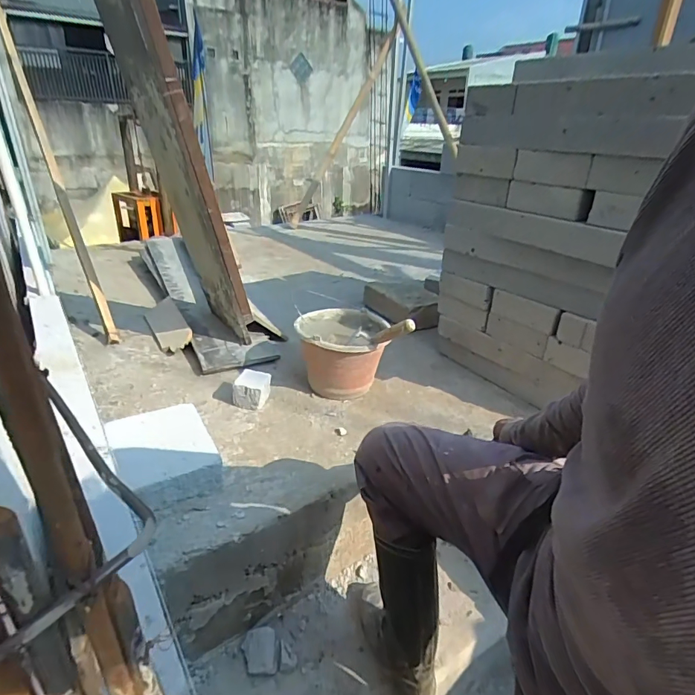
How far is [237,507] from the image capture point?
916mm

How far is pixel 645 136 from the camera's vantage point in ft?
3.09

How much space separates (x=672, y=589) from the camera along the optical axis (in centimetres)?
21.9

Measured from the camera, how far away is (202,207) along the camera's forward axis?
1.23 meters

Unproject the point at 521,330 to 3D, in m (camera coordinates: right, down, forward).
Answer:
(0.493, -0.048, 1.263)

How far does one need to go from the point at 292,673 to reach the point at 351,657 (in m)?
0.12

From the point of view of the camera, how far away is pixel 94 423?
79.5 centimetres

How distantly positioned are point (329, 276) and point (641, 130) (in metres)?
1.57

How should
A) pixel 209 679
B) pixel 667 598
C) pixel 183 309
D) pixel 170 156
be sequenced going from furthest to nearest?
pixel 183 309 → pixel 170 156 → pixel 209 679 → pixel 667 598

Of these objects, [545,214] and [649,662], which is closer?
[649,662]

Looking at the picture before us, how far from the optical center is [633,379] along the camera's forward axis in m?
0.26

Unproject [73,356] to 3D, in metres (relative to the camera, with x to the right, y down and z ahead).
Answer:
(-0.626, 0.021, 1.015)

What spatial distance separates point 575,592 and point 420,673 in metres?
0.61

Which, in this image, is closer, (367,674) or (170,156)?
(367,674)

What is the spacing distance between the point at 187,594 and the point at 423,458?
1.681 ft

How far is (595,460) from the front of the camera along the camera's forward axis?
29.5cm

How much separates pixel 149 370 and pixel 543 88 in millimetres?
1351

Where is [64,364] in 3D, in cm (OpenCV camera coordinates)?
(-61.6, 3.6, 96.7)

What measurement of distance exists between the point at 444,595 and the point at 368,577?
0.18 meters

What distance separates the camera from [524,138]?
1133 millimetres

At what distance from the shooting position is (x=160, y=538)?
83.5 centimetres

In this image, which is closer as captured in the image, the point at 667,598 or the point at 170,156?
the point at 667,598

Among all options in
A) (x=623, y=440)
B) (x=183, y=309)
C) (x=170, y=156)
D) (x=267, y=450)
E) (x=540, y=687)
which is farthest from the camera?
(x=183, y=309)
